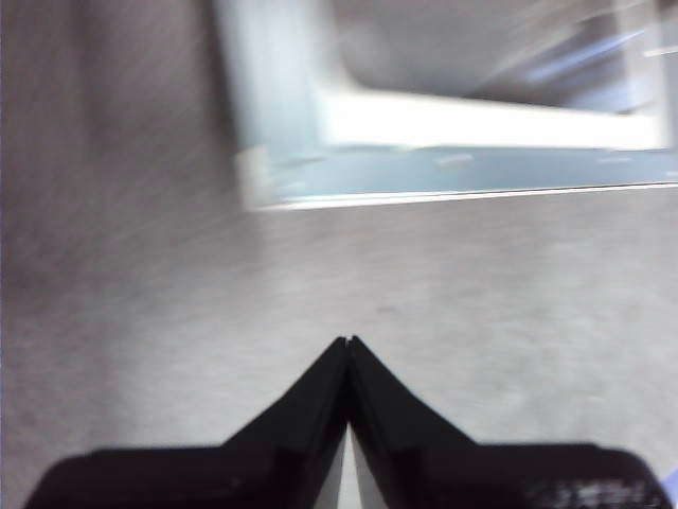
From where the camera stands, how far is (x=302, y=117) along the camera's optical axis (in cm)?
15.1

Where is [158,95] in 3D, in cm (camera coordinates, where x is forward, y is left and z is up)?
(17.1, 6.7, 5.6)

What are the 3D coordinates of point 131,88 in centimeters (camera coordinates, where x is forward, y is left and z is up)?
(16.7, 7.4, 5.8)

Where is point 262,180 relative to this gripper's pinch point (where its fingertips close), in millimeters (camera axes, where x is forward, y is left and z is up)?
(21, 26, 52)

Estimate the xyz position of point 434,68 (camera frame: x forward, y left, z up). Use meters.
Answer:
(0.243, -0.044, 0.094)

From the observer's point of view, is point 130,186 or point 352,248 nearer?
point 130,186

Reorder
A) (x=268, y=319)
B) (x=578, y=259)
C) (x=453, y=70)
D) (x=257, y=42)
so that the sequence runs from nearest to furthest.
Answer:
(x=257, y=42) → (x=268, y=319) → (x=453, y=70) → (x=578, y=259)

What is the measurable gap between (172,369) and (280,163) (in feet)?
0.274

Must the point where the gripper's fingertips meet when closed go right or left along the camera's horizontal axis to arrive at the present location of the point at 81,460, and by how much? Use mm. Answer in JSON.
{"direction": "left", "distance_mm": 32}

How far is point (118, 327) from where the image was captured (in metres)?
0.162

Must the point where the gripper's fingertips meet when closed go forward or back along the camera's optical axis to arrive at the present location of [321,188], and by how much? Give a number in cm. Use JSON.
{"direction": "forward", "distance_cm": 3.0}

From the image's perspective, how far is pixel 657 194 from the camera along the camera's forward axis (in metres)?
0.365

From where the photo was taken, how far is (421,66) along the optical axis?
238 millimetres

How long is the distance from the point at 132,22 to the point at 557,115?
18.5cm

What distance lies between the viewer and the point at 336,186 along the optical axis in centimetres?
15.7

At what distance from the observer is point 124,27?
16.7cm

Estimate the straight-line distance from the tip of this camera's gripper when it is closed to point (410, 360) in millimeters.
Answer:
113

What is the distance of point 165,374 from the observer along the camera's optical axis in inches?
6.66

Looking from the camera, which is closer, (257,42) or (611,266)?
(257,42)

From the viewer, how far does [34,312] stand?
0.149 metres

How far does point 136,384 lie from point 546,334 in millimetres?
227

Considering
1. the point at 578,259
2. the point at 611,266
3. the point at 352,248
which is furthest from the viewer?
the point at 611,266

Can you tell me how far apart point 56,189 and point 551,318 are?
0.859 feet

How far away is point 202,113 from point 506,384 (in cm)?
20.9

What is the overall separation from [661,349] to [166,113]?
377 mm

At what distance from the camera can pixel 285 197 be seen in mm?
146

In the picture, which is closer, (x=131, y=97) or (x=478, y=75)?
(x=131, y=97)
